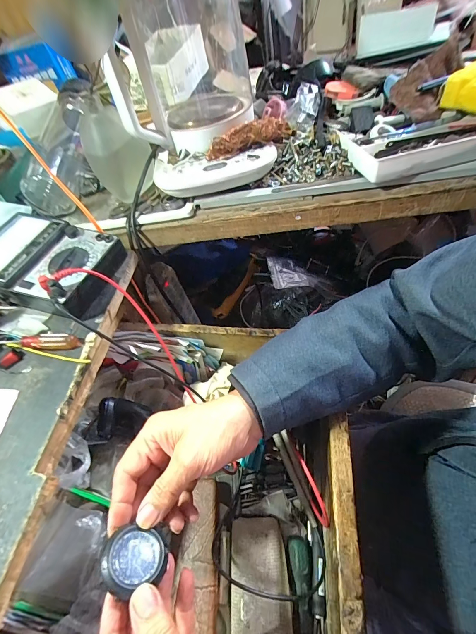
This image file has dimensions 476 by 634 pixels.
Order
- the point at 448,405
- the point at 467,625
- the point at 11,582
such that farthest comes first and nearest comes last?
the point at 448,405
the point at 467,625
the point at 11,582

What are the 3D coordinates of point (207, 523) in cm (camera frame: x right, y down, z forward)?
(-3.4, 23.1, 35.2)

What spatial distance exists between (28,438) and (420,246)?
2.463 feet

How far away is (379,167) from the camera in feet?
1.147

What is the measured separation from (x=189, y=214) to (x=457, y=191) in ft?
1.054

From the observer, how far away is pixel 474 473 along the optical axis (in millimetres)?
367

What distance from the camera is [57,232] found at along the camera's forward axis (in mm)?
383

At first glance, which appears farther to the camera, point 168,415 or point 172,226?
point 172,226

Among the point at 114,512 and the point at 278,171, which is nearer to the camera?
the point at 114,512

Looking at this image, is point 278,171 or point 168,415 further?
point 278,171

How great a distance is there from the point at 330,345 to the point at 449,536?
0.895ft

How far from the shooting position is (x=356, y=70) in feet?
1.415

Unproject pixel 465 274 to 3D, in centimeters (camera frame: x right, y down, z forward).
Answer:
(21.8, -4.1, 30.2)

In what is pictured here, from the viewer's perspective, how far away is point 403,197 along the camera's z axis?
0.368m

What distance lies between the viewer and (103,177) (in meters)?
0.444

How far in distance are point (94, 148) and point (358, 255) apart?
1.854 ft

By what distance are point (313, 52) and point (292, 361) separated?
0.635 meters

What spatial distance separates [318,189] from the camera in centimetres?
39.1

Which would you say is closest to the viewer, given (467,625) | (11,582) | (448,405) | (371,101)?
(11,582)

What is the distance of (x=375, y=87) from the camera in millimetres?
419

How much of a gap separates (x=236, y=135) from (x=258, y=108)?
0.324 feet

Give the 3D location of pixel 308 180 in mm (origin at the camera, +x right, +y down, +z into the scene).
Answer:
(89, -174, 400)

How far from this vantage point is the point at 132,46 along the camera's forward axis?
371 millimetres
